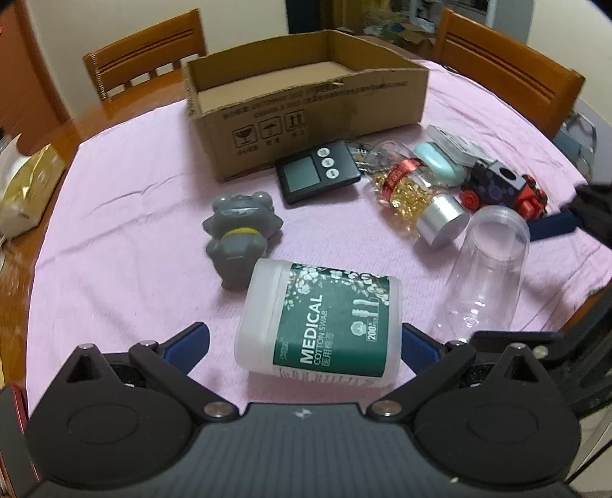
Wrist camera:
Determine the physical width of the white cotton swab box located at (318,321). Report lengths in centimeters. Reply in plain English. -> Best guess: 7.7 centimeters.
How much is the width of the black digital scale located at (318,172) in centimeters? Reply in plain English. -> 6.9 centimeters
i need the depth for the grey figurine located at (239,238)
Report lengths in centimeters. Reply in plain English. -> 17.9 centimeters or so.
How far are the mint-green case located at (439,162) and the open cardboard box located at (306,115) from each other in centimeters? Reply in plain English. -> Best guess: 13.1 centimeters.
